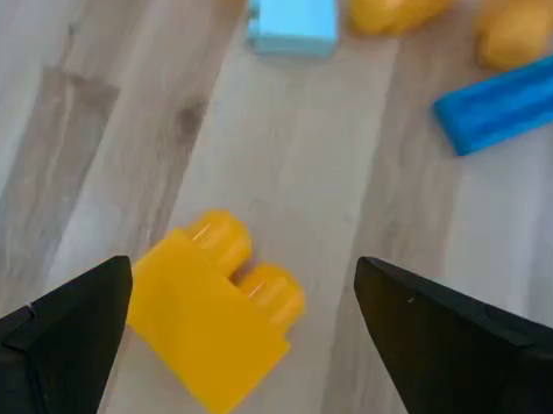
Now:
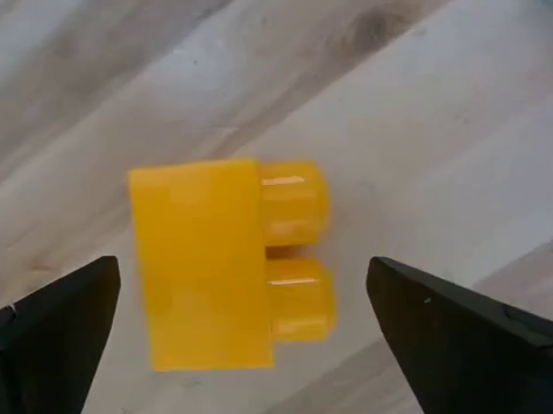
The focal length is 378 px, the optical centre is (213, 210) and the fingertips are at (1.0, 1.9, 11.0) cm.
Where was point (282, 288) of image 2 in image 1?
[258, 295]
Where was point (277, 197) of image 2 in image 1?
[209, 242]
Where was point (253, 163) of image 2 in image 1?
[179, 231]
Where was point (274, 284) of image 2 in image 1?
[251, 296]
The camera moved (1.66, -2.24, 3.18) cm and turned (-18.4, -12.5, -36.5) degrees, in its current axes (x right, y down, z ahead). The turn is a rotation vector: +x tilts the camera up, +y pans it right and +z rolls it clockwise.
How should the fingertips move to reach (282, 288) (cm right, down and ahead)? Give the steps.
Same point in image 1: (258, 295)
Lens distortion: small
Corrected for the turn = (258, 295) rotated by (18.4, 12.5, 36.5) degrees = (314, 217)
Shift in y = 217 - 288 = -71 px
Pixels from centre = 217 - 210 = 7 px
Depth = (focal length * move down - pixels from centre * move ahead) / shift = (378 * (-2.24) - 7 * 3.18) / (-71) = (-846.72 - 22.26) / (-71) = -868.98 / (-71) = 12.2 cm
Right of the camera = (x - centre x) * depth / focal length = (282 - 213) * 12.2 / 378 = 2.2 cm
Down from the camera = (y - centre y) * depth / focal length = (288 - 210) * 12.2 / 378 = 2.5 cm
From the fingertips = (right, down, depth) - fingertips = (2.2, 2.5, 12.2) - (1.0, 1.9, 11.0) = (1.2, 0.6, 1.2) cm
Between the fingers? maybe
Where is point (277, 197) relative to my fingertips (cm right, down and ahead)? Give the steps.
Same point in image 1: (209, 242)
Lens distortion: small
Corrected for the turn = (209, 242) rotated by (18.4, 12.5, 36.5) degrees = (308, 144)
Shift in y = 144 - 197 = -53 px
Pixels from centre = 144 - 210 = -66 px
Depth = (focal length * move down - pixels from centre * move ahead) / shift = (378 * (-2.24) - (-66) * 3.18) / (-53) = (-846.72 - (-209.88)) / (-53) = -636.84 / (-53) = 12.0 cm
Right of the camera = (x - centre x) * depth / focal length = (277 - 213) * 12.0 / 378 = 2.0 cm
Down from the camera = (y - centre y) * depth / focal length = (197 - 210) * 12.0 / 378 = -0.4 cm
From the fingertips = (right, down, depth) - fingertips = (2.0, -0.4, 12.0) - (1.0, 1.9, 11.0) = (1.0, -2.3, 1.0) cm
Between the fingers? no
